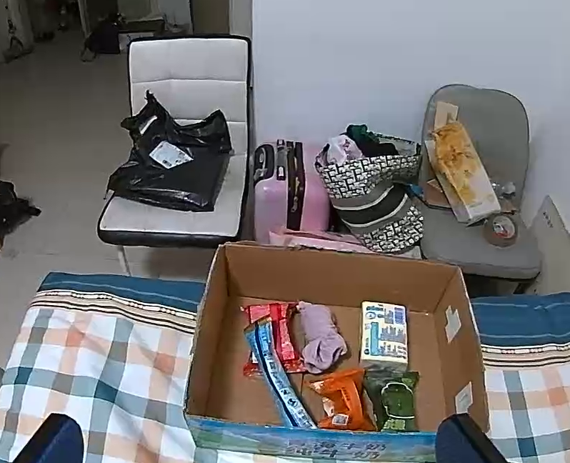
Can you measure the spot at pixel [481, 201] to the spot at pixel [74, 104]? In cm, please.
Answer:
Looks like 267.1 centimeters.
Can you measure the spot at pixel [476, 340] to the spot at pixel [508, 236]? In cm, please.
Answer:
Looks like 84.6 centimeters.
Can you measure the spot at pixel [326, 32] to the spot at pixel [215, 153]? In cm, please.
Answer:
Looks like 51.9 centimeters.
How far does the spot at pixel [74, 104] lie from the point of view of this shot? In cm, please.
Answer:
Somewhere near 275.0 centimeters.
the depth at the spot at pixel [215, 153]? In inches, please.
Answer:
About 54.5 inches from the camera.
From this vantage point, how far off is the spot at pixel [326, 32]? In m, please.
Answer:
Roughly 1.229 meters from the viewpoint.
